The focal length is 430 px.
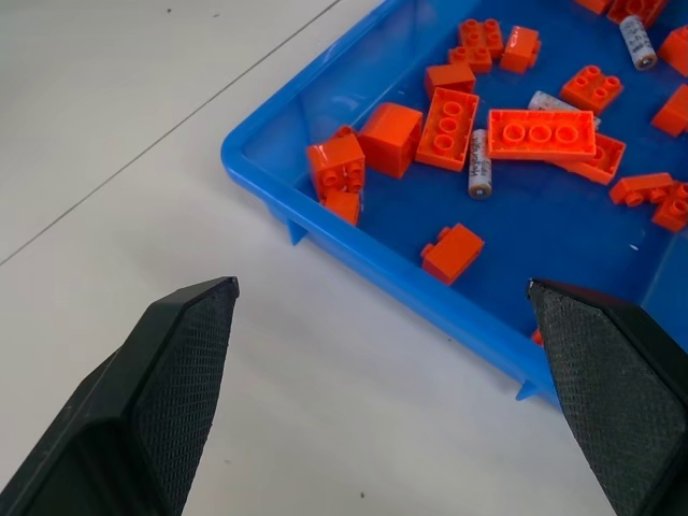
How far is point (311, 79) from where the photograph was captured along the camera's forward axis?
225 mm

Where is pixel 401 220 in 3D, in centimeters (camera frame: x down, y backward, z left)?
(-2.3, -24.8, -3.3)

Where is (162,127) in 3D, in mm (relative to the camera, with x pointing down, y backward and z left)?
(-89, -280, 121)

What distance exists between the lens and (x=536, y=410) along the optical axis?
0.207 meters

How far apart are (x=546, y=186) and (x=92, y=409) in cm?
26.4

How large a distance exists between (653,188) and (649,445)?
0.772ft

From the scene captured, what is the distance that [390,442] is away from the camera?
0.656ft

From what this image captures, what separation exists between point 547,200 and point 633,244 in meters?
0.053

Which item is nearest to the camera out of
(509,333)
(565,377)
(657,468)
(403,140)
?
(657,468)

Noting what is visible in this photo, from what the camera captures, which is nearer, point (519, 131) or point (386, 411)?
point (386, 411)

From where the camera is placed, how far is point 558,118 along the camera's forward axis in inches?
9.95

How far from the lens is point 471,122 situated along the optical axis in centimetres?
26.6

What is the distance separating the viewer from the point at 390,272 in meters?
0.177

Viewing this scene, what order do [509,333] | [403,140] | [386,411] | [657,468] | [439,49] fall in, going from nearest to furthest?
[657,468]
[509,333]
[386,411]
[403,140]
[439,49]

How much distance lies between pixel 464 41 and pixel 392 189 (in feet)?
0.454

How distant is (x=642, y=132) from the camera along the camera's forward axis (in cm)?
27.6

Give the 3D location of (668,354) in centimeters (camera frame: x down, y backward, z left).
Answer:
(1.4, -6.4, -5.0)

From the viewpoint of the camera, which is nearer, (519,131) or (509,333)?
(509,333)

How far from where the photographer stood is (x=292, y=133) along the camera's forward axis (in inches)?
9.34

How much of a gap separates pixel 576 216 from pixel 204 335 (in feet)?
0.780

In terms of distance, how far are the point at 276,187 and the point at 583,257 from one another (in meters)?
0.173

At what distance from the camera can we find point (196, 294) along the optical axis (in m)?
0.083
